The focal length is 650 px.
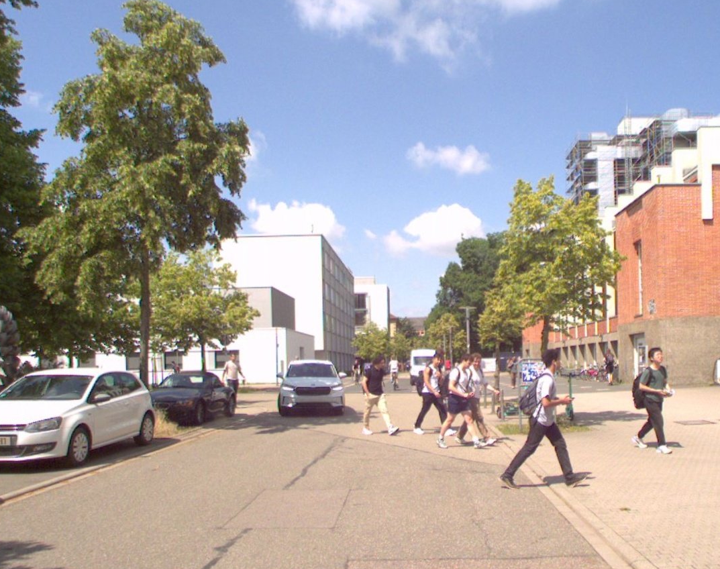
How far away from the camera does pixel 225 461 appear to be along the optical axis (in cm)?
1047

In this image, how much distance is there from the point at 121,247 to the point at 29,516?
8020mm

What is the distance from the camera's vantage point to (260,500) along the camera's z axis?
749cm

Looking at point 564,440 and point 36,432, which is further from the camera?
point 564,440

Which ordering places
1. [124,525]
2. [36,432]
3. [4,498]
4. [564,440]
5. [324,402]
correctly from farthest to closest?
[324,402] > [564,440] > [36,432] > [4,498] > [124,525]

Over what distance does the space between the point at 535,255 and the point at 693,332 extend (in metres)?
17.7

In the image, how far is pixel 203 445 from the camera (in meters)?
12.6

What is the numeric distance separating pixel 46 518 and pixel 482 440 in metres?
7.41

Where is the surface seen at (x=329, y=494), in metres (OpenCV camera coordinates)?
(-0.34, 2.52, 7.72)

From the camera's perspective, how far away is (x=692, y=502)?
254 inches

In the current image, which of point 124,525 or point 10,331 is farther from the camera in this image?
point 10,331

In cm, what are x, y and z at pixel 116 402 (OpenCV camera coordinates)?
(-403, 199, 1120)

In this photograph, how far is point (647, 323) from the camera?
2929 centimetres

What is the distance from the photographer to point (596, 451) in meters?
10.5

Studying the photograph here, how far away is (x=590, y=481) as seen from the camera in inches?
312

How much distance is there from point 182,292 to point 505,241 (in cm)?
2426

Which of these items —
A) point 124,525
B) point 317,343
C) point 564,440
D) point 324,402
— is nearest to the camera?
point 124,525

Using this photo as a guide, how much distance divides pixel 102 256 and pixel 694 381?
964 inches

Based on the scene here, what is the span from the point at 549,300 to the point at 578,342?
1552 inches

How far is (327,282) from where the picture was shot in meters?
77.9

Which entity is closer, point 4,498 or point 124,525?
point 124,525

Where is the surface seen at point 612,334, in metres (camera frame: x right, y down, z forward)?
(16.84, 3.29, 41.62)

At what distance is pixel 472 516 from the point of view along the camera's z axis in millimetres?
6345
